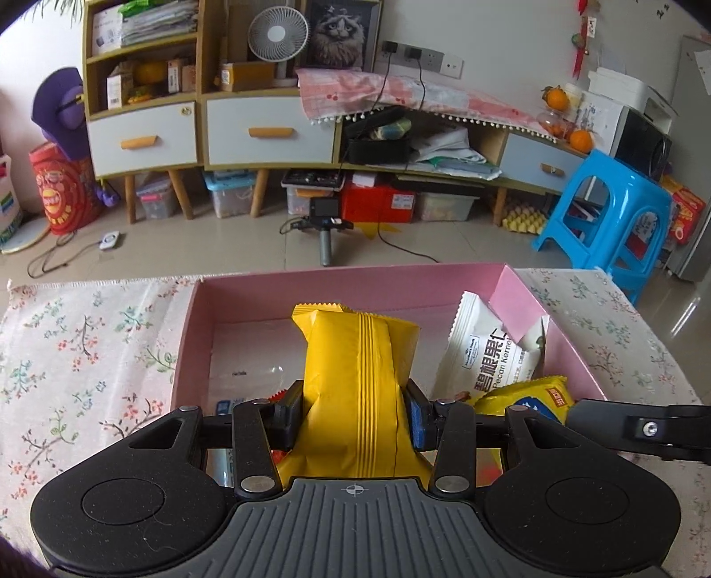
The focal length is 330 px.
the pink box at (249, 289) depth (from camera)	22.3 centimeters
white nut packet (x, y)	(484, 351)
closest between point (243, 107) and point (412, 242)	point (243, 107)
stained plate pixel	not found
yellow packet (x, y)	(355, 382)
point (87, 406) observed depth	16.8 centimeters
